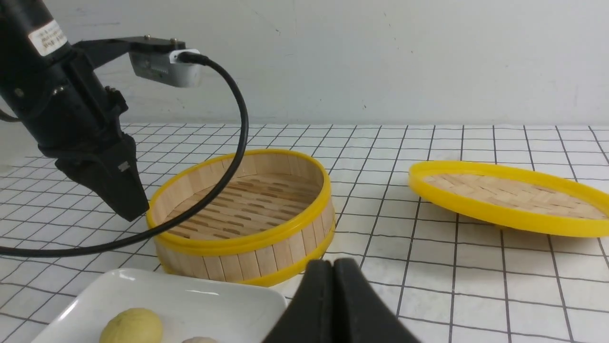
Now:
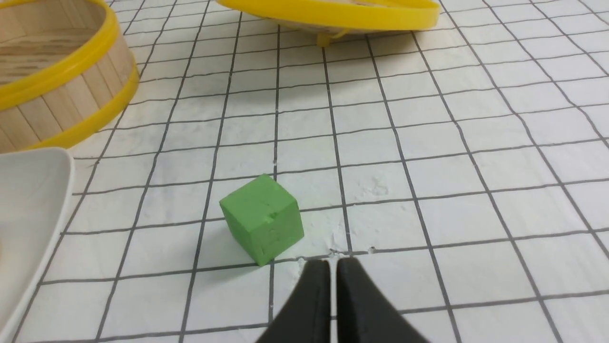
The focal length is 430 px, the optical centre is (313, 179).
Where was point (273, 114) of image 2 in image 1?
[449, 294]
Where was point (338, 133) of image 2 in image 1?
[512, 332]
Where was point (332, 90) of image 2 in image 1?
[508, 281]
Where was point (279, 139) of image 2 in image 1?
[454, 323]
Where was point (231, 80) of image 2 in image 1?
[412, 247]
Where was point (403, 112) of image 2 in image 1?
[583, 326]
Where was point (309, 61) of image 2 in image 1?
[487, 242]
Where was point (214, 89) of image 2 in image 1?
[397, 253]
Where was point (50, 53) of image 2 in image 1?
[273, 195]
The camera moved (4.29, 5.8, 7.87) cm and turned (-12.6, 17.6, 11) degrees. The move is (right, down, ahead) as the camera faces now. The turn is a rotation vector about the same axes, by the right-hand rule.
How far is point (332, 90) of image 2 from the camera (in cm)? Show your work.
Match in image 1: (508, 281)
Lens distortion: small
Without the rotation = (508, 281) rotated by (12.6, -17.6, -11) degrees = (368, 157)
Shift in y = 157 − 90 = 67 px
Pixels from centre = 157 − 179 = -22 px
Depth = (focal length × move down − pixels from centre × move ahead) ÷ shift = (430 × 5.8 − (-22) × 7.87) ÷ 67 = (2494 − (-173.14)) ÷ 67 = 2667.14 ÷ 67 = 39.8 cm
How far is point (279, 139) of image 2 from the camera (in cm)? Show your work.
Match in image 1: (454, 323)
Lens distortion: small
Without the rotation = (454, 323) rotated by (12.6, -17.6, -11) degrees = (328, 204)
Shift in y = 204 − 139 = 65 px
Pixels from centre = 204 − 179 = 25 px
Depth = (focal length × move down − pixels from centre × move ahead) ÷ shift = (430 × 5.8 − 25 × 7.87) ÷ 65 = (2494 − 196.75) ÷ 65 = 2297.25 ÷ 65 = 35.3 cm
